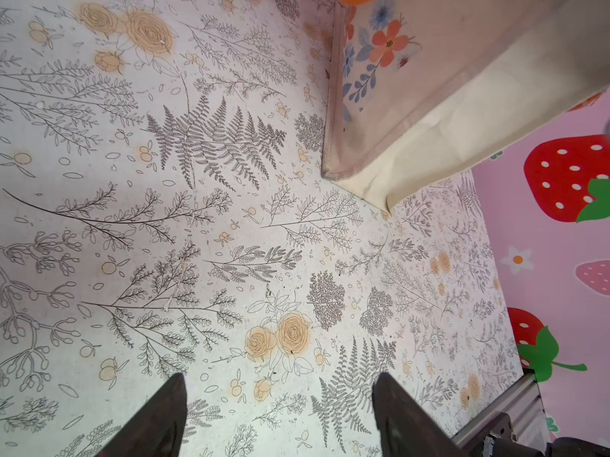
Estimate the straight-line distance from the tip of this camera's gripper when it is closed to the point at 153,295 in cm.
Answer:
15.1

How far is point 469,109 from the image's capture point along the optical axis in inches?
11.18

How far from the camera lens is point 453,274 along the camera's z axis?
0.49 m

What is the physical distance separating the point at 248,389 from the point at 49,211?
202 millimetres

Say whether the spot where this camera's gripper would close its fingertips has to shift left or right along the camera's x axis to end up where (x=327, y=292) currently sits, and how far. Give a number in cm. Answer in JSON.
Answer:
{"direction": "right", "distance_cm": 3.3}

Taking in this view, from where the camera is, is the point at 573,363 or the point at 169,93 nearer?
the point at 169,93

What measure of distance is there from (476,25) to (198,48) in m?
0.26

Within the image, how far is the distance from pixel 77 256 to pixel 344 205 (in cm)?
28.8

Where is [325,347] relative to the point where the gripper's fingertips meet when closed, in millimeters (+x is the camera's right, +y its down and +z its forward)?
(28, 69, 186)

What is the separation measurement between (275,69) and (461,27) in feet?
0.67

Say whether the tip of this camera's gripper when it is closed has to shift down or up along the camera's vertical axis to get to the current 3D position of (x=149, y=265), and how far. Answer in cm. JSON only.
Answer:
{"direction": "up", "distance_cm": 2.5}

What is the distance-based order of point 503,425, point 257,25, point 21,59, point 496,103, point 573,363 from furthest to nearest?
point 573,363 > point 503,425 > point 257,25 > point 496,103 > point 21,59

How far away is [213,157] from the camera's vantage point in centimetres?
25.4

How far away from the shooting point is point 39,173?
16.9cm

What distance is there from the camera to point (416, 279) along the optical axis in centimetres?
41.7

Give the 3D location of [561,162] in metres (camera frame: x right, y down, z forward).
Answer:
(0.541, -0.130, 0.594)

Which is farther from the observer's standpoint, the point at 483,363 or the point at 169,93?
the point at 483,363

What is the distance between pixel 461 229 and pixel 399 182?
0.922ft

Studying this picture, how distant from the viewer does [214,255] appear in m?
0.23

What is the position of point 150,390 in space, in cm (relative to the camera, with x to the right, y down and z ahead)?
(-11.4, 11.2, 17.6)

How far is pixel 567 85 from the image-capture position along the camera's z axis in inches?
10.04

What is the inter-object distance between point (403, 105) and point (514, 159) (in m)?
0.55

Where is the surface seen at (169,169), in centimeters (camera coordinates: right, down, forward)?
(-12.4, -5.0, 22.5)

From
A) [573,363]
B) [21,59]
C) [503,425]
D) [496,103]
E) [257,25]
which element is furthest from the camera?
[573,363]

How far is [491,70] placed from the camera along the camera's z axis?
238mm

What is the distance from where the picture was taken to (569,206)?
0.58 meters

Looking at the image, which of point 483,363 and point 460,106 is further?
point 483,363
